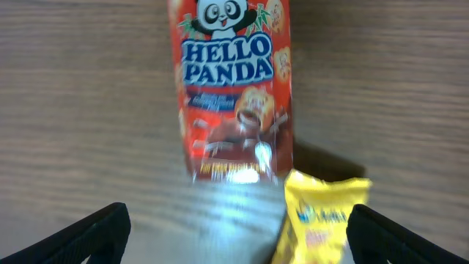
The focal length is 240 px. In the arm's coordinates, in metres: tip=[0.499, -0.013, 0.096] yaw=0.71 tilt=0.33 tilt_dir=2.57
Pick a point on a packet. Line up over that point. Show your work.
Packet: at (230, 33)
Spot straight below the gripper: (243, 175)
Error right in the picture ~ -0.007 m
Error up in the picture ~ 0.081 m
Picture right, in the arm's axes = (cos(yaw), sin(yaw)) = (cos(0.71), sin(0.71)) = (0.758, 0.652)
Picture up, in the arm's axes = (-sin(yaw), cos(yaw)) = (-0.652, 0.758)
Move = error right * picture right + error up * picture up = -0.007 * (0.758, 0.652) + 0.081 * (-0.652, 0.758) = (-0.058, 0.057) m
New position = tip + move = (0.499, -0.013) + (-0.058, 0.057) = (0.441, 0.044) m
Length of the move = sqrt((-0.058)**2 + 0.057**2) = 0.081 m
Lined up before moving (within 0.02 m)? 0.081 >= 0.02, so no
